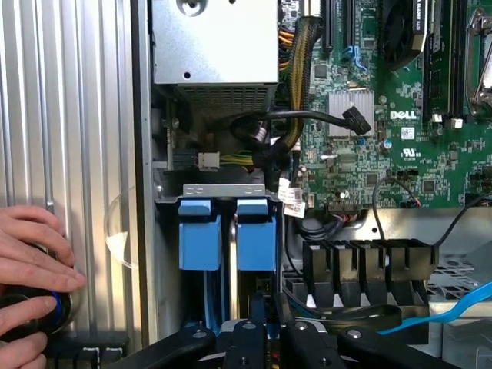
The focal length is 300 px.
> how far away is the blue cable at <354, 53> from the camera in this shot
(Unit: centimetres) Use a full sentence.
From the viewpoint of this photo, the blue cable at <354, 53> is 28.7 centimeters away.
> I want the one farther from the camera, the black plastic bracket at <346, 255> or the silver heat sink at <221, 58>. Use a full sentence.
Of the black plastic bracket at <346, 255> and the silver heat sink at <221, 58>, the more distant from the viewpoint is the black plastic bracket.
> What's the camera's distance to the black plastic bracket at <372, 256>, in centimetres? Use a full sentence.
From the viewpoint of this photo, the black plastic bracket at <372, 256> is 23.3 centimeters away.
